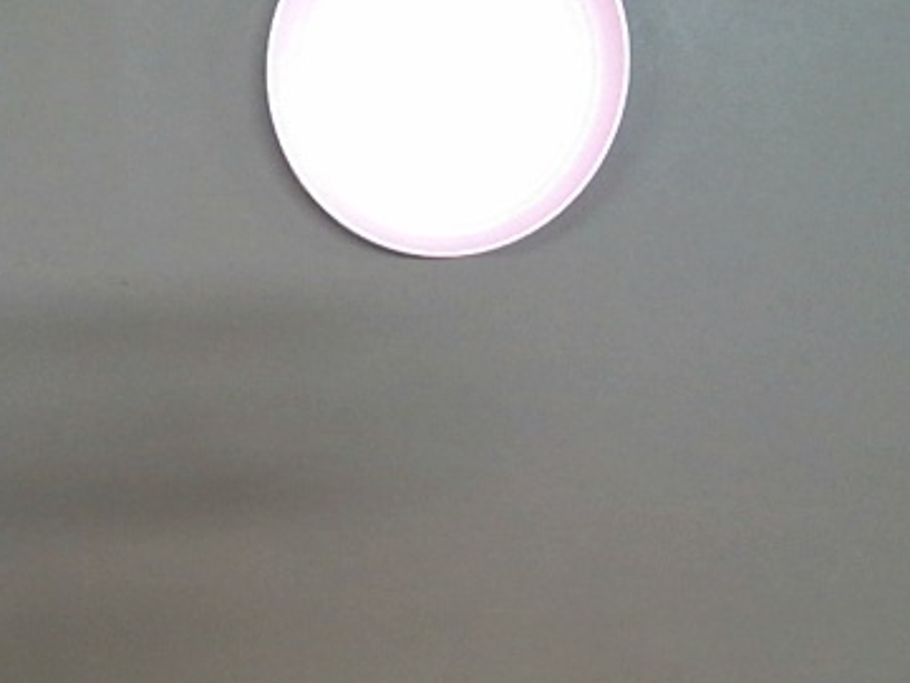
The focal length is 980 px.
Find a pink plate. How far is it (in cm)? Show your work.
Location: (449, 21)
Endpoints: (268, 65), (628, 65)
Apparent size = 628 − 268 = 360 px
Real size ≈ 19.6 cm
Distance = focal length × real size / apparent size = 980 × 19.6 / 360 = 53.4 cm
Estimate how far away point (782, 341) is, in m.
0.58
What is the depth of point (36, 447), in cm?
62.4
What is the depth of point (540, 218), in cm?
55.1
